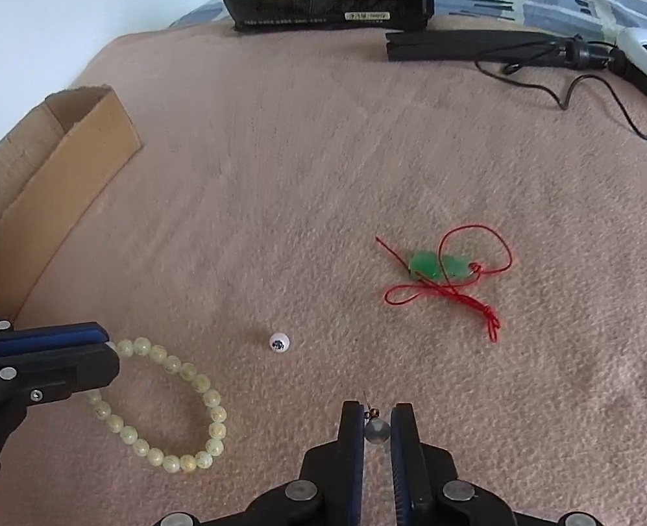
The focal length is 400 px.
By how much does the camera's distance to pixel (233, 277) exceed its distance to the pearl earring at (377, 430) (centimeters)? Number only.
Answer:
9.5
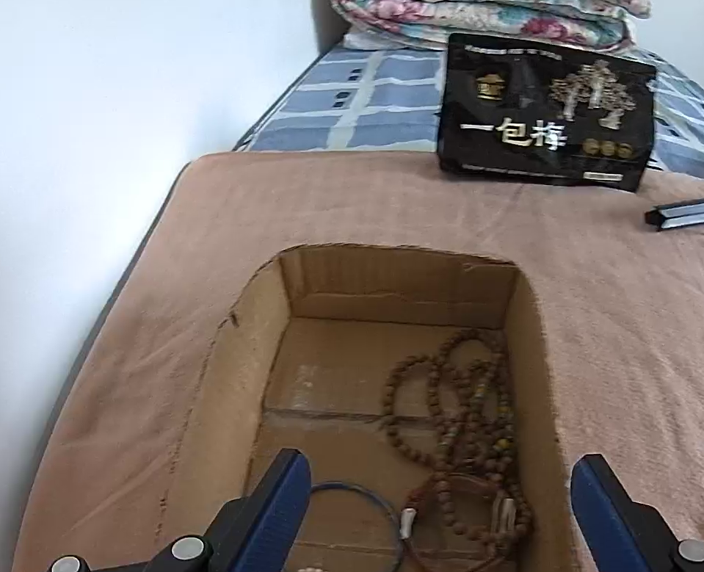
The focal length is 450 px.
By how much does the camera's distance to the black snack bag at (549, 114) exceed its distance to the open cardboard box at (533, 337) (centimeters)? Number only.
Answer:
17.7
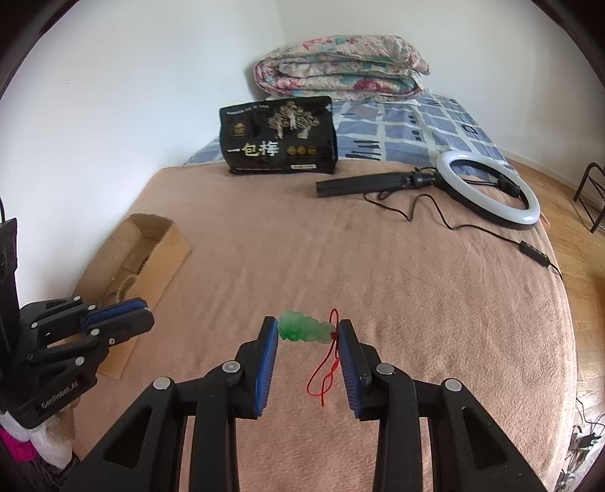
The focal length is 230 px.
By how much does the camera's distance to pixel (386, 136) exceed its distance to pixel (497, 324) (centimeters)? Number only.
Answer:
34.5
